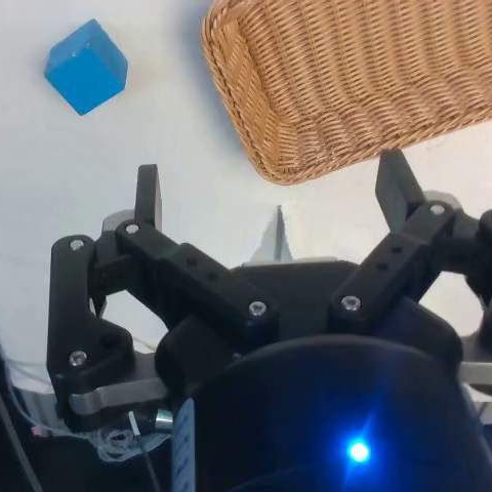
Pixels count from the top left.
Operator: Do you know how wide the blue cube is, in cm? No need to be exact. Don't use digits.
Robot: Seven centimetres.
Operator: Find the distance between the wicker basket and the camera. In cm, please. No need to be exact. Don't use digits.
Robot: Fifty-eight centimetres.
